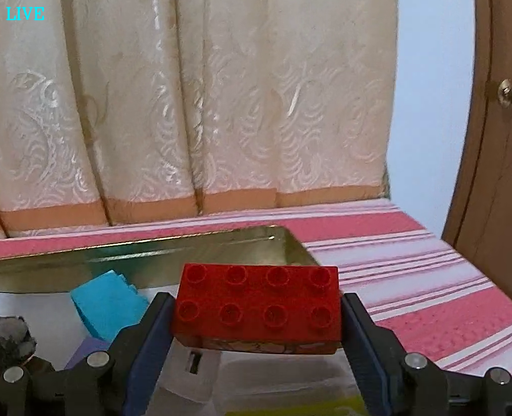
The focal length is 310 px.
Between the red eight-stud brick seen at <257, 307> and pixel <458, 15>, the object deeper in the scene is pixel <458, 15>.
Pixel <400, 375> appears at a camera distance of 7 cm.
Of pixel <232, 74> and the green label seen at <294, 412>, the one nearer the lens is the green label seen at <294, 412>.
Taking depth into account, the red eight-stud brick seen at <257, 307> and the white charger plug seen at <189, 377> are 4 cm apart.
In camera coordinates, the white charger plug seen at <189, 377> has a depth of 11 cm.
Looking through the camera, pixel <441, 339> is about 19 cm away.
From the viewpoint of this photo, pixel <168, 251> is 23 cm away.
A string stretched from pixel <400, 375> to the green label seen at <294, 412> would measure 6 cm.
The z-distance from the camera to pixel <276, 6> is 26 cm.
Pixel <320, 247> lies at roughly 31 cm from the camera.
